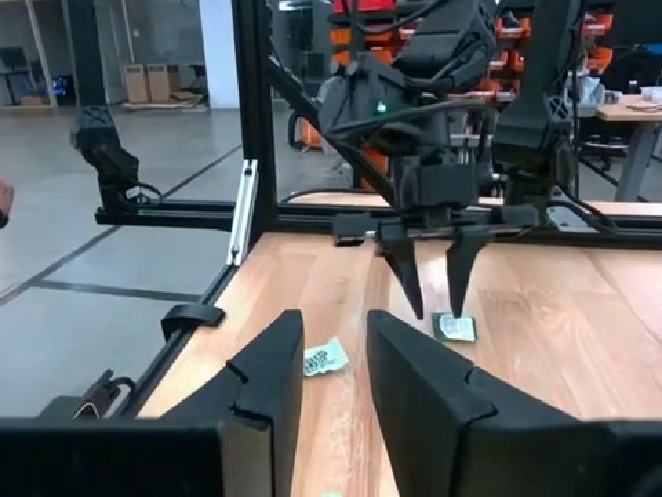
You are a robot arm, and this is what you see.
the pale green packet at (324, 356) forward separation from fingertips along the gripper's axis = 9 inches
